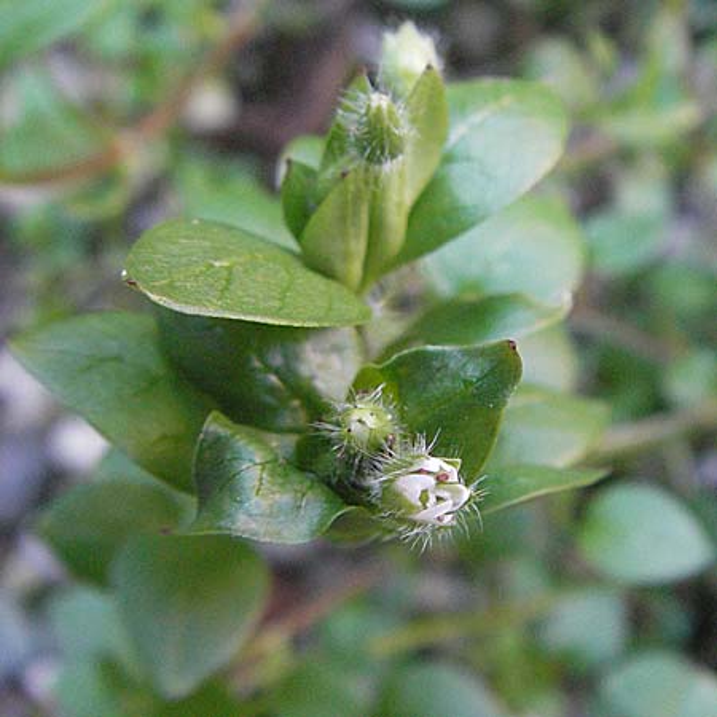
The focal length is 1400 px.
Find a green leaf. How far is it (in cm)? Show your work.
Position in the image: (236, 278)
Opposite edges: (131, 252), (370, 313)
Span in the image = √((370 - 131)² + (313 - 252)²) = 247 px
True span ≈ 1.5 cm
Depth = focal length · true span / span in the image = 1400 · 1.5 / 247 = 8.5 cm
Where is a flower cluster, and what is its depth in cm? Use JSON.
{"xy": [397, 470], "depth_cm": 8.2}
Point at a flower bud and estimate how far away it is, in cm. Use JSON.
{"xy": [427, 491], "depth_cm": 8.1}
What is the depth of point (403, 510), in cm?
8.2
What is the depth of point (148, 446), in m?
0.095
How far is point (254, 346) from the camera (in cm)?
9.2
